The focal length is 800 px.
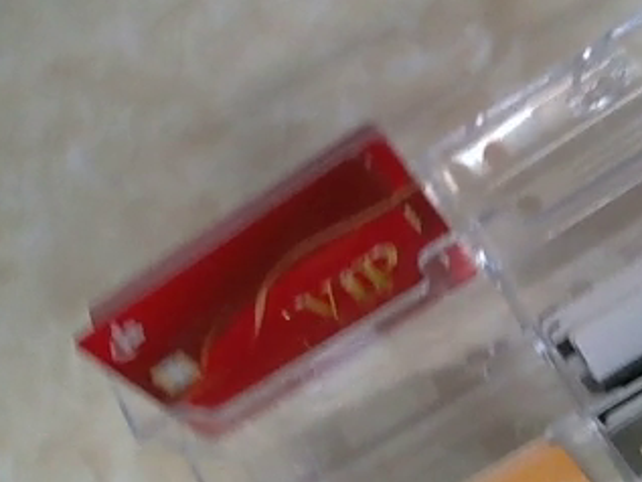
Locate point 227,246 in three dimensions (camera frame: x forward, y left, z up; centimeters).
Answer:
(19.4, 2.2, -0.1)

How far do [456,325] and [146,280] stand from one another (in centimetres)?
12.3

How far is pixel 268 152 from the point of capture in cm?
32.6

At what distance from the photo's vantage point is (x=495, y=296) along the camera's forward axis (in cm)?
27.7

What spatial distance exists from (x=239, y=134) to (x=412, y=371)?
0.400ft

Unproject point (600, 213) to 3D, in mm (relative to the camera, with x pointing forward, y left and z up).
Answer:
(271, -98, 10)

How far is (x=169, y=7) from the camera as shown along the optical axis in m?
0.360

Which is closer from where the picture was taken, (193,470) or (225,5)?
(193,470)

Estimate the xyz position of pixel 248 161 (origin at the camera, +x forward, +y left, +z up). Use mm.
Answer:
(329, 29, 32)

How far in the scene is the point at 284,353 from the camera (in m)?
0.215

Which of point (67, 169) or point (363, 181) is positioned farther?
point (67, 169)

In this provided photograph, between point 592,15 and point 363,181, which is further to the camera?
point 592,15

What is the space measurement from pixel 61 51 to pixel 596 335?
282 mm

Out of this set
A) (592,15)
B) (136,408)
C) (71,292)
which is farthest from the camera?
(71,292)

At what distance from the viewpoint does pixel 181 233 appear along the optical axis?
333 millimetres

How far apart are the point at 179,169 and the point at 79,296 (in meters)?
0.068

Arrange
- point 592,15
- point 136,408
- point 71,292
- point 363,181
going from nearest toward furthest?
point 363,181
point 592,15
point 136,408
point 71,292

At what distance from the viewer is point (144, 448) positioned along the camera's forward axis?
1.042ft

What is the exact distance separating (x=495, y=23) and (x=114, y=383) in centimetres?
20.7

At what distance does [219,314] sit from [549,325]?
0.275ft

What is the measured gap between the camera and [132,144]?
1.152 feet

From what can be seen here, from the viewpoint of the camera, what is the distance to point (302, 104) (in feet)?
1.067

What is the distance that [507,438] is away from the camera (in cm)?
26.6
